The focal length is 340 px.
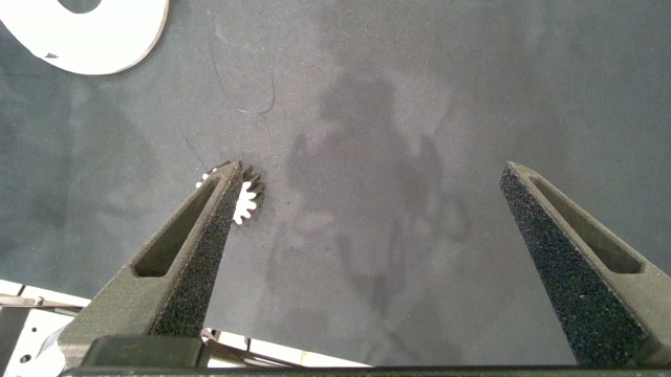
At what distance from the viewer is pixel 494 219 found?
0.307 metres

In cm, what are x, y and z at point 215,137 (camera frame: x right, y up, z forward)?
(-10.8, 4.5, 29.4)

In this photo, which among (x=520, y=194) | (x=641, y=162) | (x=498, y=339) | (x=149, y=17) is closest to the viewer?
(x=520, y=194)

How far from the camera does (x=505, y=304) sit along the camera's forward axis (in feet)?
1.091

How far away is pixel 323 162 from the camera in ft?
0.975

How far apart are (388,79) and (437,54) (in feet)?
0.139

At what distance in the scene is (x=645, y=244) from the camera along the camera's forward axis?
309 mm

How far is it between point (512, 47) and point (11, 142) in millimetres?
436

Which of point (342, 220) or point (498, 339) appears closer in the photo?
point (342, 220)

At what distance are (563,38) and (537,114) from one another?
0.195 feet

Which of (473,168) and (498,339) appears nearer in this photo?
(473,168)

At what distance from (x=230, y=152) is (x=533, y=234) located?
25.2 cm

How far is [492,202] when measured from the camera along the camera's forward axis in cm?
30.3

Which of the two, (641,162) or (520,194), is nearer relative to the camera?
(520,194)

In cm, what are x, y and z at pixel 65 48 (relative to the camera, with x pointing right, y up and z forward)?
(-21.7, 11.1, 26.7)

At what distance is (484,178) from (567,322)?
0.732ft

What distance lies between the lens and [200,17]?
266mm

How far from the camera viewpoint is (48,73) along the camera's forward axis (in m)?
0.284

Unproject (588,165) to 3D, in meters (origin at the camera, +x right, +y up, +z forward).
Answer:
(0.213, 0.020, 0.290)

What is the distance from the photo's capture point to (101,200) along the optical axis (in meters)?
0.315

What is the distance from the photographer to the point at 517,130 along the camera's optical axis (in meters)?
0.283

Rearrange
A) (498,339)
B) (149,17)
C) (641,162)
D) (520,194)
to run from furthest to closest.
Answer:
(498,339)
(641,162)
(149,17)
(520,194)

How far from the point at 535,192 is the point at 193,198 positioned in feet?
0.342
